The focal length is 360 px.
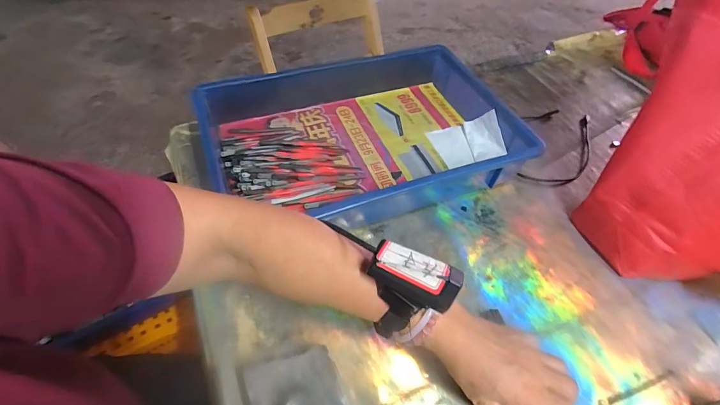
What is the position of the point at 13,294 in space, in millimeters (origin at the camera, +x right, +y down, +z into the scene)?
(-176, 47, 181)

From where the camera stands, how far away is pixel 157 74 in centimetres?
158.4

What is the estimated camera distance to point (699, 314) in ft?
1.387

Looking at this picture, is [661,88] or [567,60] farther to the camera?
[567,60]

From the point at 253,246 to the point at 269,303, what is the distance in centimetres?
16.6

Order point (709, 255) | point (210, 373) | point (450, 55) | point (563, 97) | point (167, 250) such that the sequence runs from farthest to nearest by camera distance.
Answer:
point (563, 97), point (450, 55), point (709, 255), point (210, 373), point (167, 250)

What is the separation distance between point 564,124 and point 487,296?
1.263ft

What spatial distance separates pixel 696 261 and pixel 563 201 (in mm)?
161

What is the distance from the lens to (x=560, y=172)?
555 millimetres

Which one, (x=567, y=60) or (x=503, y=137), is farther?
(x=567, y=60)

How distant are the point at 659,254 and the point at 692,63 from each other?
0.706 ft

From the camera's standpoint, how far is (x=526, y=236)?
1.569 ft

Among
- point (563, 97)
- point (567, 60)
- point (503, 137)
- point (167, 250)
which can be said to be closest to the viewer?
point (167, 250)

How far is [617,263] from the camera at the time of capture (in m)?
0.450

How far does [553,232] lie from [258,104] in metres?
0.485

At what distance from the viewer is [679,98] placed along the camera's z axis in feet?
1.275

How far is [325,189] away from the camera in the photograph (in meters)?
0.467

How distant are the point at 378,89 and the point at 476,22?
5.296 feet

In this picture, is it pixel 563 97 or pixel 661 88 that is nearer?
pixel 661 88

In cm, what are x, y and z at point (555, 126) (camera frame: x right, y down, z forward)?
(34.5, -13.4, 62.7)

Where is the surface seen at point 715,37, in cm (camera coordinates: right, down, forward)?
(36.9, -17.1, 36.9)

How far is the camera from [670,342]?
401 millimetres

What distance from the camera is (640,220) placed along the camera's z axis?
42.3 cm
